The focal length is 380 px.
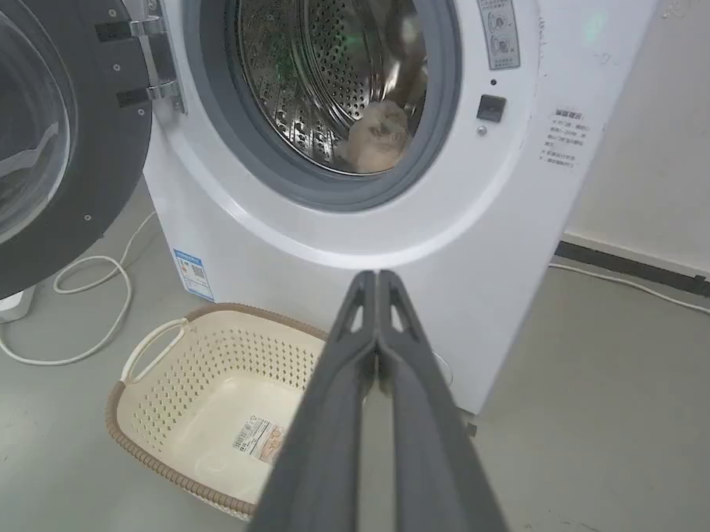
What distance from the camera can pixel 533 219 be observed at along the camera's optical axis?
1.211ft

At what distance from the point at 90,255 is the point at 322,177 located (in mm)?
709

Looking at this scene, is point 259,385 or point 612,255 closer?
point 259,385

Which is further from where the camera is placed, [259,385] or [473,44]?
[259,385]

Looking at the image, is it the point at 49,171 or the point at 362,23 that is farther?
the point at 362,23

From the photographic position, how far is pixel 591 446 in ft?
1.945

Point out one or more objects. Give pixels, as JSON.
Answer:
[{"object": "white cable", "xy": [129, 294]}]

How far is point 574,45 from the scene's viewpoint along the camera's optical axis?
277 millimetres

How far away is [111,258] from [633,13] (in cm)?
103.9

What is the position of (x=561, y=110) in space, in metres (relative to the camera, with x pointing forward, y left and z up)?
(0.305, -0.171, 0.129)

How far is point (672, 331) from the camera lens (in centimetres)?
77.3

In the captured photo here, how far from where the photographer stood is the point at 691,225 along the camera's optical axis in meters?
0.775

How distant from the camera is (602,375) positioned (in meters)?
0.694

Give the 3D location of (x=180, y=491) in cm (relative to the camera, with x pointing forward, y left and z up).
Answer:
(53.7, 24.6, -31.7)

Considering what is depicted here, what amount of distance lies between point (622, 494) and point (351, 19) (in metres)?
0.922

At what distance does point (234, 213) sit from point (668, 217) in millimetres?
887

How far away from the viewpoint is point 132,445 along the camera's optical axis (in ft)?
1.415

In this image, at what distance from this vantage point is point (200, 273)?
72.6 cm
